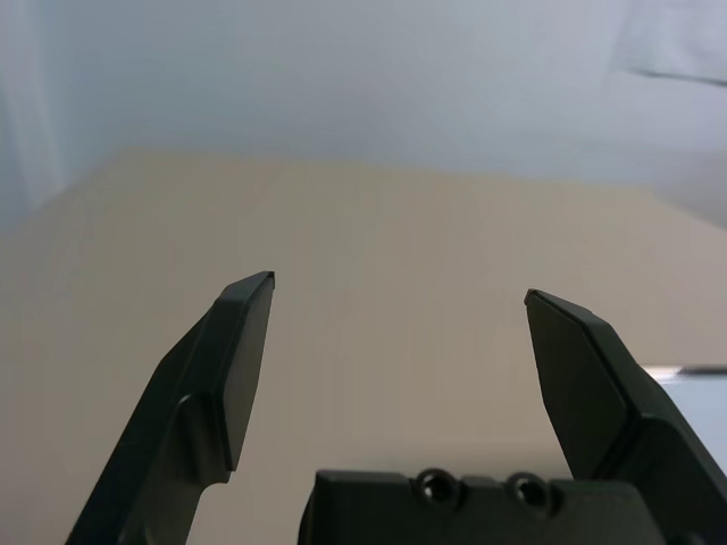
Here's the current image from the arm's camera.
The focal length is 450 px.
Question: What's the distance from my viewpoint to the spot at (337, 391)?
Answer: Close to 282 millimetres.

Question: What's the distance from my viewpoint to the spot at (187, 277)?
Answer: Close to 368 millimetres.

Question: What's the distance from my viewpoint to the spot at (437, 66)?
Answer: Close to 653 millimetres.

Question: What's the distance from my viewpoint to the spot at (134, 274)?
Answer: Close to 363 millimetres.

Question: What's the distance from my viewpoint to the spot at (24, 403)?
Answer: Close to 248 millimetres.

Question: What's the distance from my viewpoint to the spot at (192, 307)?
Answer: Close to 336 millimetres.

